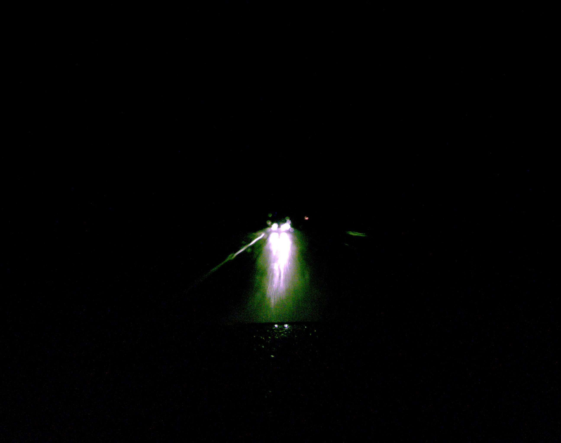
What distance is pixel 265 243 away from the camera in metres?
15.4

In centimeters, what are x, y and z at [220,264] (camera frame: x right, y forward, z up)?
(-233, 750, -156)

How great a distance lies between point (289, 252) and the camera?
10.6m

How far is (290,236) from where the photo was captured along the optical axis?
21.0m

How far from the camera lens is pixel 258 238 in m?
19.0

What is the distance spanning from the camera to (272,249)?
1220 centimetres

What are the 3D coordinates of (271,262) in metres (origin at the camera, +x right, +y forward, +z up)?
(-0.41, 8.15, -1.60)

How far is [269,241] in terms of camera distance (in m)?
16.6

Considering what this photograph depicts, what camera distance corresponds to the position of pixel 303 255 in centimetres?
945

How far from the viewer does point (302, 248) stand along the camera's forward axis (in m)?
11.7

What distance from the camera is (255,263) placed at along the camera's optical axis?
8.15 meters

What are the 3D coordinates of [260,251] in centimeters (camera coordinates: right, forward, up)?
(-125, 1141, -162)

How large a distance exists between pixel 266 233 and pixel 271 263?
2063 cm

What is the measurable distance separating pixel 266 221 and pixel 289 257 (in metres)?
69.5
